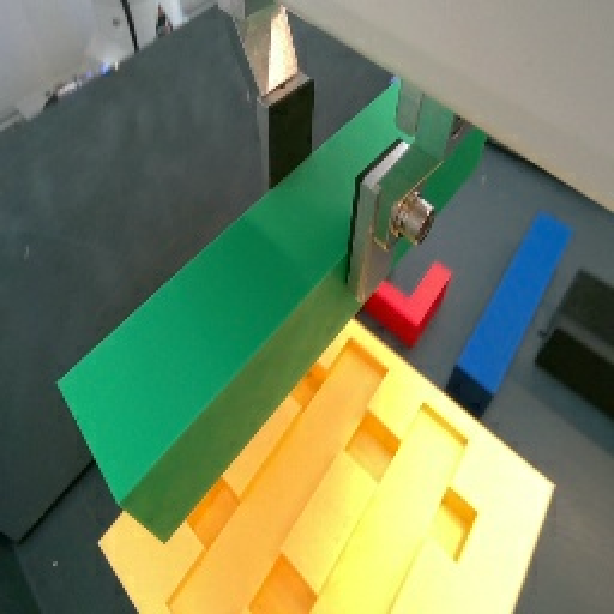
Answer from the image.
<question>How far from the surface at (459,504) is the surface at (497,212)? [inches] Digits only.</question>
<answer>12.4</answer>
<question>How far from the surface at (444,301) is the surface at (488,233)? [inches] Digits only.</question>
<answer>4.1</answer>
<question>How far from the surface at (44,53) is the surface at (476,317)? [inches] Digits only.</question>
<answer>29.7</answer>
